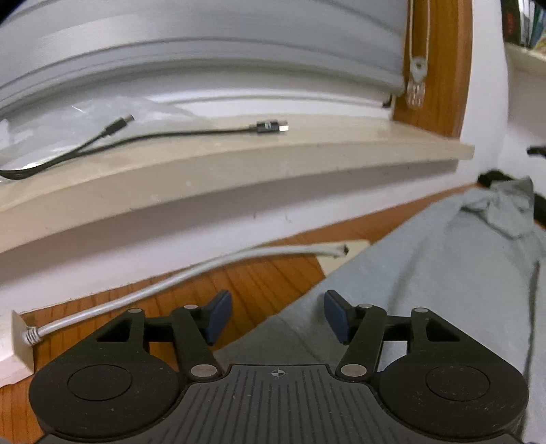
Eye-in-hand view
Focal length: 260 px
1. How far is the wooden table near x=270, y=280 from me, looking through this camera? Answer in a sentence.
The wooden table near x=270, y=280 is at a depth of 21.8 cm.
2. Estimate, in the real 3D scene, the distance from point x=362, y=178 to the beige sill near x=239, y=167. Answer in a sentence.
The actual distance between point x=362, y=178 and the beige sill near x=239, y=167 is close to 18.5 cm.
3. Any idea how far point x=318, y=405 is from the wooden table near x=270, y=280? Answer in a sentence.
The distance of point x=318, y=405 from the wooden table near x=270, y=280 is about 17.0 cm.
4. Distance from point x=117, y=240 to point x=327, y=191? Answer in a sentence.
Measured in 3D, the distance from point x=327, y=191 to point x=117, y=240 is 21.0 cm.
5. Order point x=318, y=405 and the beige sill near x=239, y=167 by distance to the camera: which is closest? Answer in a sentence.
Measured from the camera, the closer of point x=318, y=405 and the beige sill near x=239, y=167 is point x=318, y=405.
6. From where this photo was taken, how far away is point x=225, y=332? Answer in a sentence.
Point x=225, y=332 lies at roughly 17.1 cm from the camera.
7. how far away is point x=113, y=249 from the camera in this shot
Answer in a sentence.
The depth at point x=113, y=249 is 17.7 cm.
